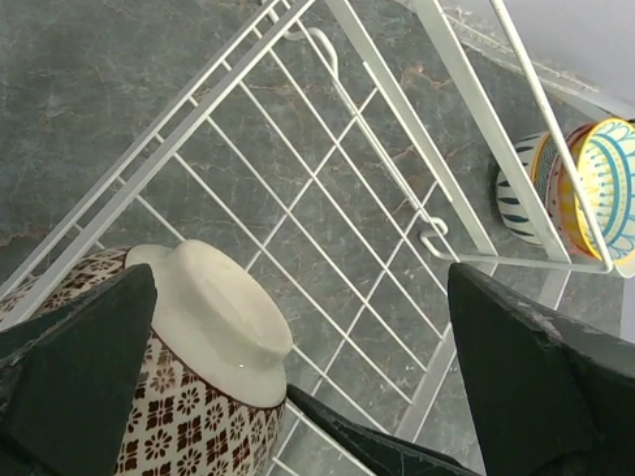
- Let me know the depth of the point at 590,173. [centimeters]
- 48.0 centimetres
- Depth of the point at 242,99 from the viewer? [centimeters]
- 30.6 centimetres
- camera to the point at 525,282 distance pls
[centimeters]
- 54.0 centimetres
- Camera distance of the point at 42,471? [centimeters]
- 8.7 centimetres
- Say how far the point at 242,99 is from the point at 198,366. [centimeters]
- 19.6 centimetres
